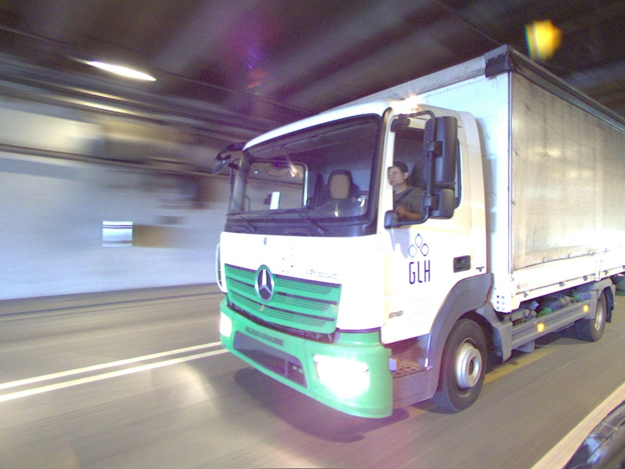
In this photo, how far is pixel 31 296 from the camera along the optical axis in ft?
25.4

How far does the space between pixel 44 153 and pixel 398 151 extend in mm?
7814

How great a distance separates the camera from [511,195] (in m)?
3.62

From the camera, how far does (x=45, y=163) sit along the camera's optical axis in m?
7.94

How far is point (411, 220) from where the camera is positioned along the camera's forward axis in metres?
2.91

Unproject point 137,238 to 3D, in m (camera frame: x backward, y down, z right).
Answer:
(-9.11, 0.09, -4.18)

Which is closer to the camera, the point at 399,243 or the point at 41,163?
the point at 399,243

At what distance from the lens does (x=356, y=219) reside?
2.93 m

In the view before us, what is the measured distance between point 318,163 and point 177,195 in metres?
5.95

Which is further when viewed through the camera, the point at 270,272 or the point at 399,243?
the point at 270,272

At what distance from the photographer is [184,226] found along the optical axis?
988cm

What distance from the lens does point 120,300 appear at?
7.42 metres

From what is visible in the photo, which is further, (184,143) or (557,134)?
(184,143)

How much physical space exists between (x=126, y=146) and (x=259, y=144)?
5216mm

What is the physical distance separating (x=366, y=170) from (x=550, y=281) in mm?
2273

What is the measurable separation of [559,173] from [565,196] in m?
0.30

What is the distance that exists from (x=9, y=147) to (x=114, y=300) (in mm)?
3490

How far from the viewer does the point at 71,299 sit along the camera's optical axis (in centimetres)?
739

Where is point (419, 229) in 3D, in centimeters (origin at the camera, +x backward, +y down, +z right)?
(-295, -4, 81)

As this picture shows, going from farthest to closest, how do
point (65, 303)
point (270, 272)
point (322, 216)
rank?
1. point (65, 303)
2. point (270, 272)
3. point (322, 216)

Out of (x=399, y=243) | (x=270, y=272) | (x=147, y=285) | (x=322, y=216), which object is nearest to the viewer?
(x=399, y=243)

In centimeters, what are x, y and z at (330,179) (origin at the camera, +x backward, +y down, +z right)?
(-509, -69, 24)

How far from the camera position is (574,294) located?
5.23 m
